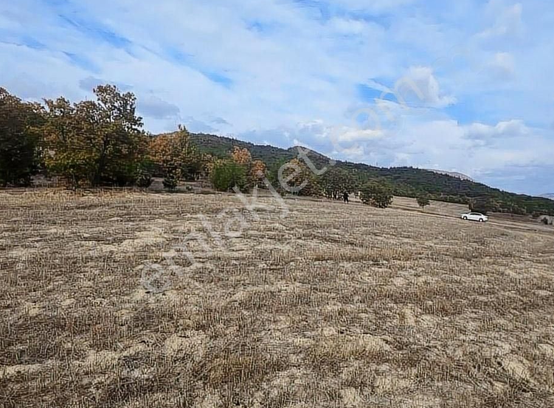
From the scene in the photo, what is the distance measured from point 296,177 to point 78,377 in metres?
57.1

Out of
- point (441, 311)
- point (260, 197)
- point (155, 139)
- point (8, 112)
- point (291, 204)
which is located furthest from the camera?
point (155, 139)

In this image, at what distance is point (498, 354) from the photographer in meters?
7.09

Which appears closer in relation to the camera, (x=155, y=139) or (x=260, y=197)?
(x=260, y=197)

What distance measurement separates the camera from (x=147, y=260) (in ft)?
40.4

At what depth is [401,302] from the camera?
32.1 feet

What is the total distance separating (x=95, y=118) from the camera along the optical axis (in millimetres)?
34597

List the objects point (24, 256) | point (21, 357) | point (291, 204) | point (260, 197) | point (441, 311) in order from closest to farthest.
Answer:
point (21, 357), point (441, 311), point (24, 256), point (291, 204), point (260, 197)

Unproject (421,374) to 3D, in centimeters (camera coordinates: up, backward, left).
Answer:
(-302, -625, -259)

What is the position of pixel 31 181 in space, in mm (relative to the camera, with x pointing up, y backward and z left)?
(2669, -42167, 28238)

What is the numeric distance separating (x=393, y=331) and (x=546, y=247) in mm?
20523

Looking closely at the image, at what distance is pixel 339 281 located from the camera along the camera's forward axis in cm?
1142

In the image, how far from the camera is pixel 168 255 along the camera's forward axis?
13.1m

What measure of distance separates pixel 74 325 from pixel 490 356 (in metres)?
8.36

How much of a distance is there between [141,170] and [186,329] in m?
44.0

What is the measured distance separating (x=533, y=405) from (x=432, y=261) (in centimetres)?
992

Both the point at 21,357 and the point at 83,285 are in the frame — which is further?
the point at 83,285

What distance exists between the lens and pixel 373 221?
2849 centimetres

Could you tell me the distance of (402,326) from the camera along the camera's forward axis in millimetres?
8206

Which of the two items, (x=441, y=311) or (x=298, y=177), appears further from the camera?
(x=298, y=177)

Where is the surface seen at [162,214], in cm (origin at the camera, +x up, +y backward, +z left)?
(-65, -2383, 747)

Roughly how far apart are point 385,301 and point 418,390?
4093mm

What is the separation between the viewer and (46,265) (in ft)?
36.2
